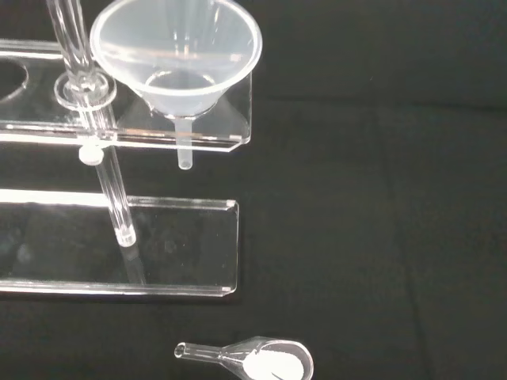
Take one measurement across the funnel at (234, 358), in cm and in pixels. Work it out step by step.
Physical size ≈ 10.3 cm
Edge pixels: (178, 358), (311, 358)
Size in pixels = 311 − 178 = 133 px
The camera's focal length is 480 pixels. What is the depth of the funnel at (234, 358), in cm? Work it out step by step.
Depth = focal length × physical size ÷ size in pixels = 480 × 10.3 ÷ 133 = 37.2 cm
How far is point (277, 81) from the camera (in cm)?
58.4
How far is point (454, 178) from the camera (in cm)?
51.9
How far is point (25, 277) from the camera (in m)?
0.406
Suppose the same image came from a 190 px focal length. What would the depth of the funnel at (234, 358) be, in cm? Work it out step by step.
Depth = focal length × physical size ÷ size in pixels = 190 × 10.3 ÷ 133 = 14.7 cm
